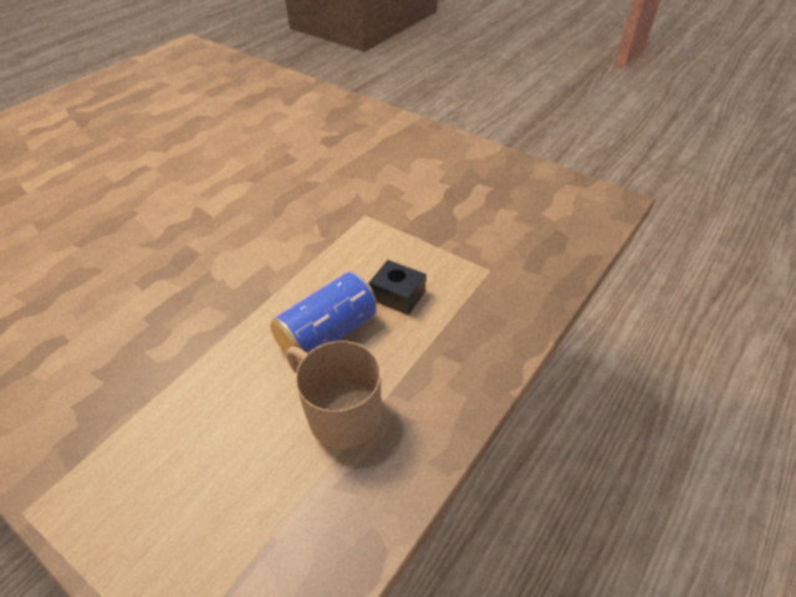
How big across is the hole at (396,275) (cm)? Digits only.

2.5

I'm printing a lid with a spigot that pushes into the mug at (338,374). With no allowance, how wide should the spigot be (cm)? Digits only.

8.5

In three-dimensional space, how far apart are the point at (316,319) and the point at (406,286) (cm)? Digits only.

13.3

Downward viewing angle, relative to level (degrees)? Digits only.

47

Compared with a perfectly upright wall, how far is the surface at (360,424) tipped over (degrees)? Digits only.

2

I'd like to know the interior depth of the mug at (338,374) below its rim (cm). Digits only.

7.3

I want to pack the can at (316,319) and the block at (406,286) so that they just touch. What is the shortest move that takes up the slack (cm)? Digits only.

1.7

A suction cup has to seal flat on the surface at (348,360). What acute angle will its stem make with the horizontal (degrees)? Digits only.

1

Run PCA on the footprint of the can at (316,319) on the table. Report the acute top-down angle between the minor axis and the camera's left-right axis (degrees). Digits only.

48

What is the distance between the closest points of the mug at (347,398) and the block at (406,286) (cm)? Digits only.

12.4

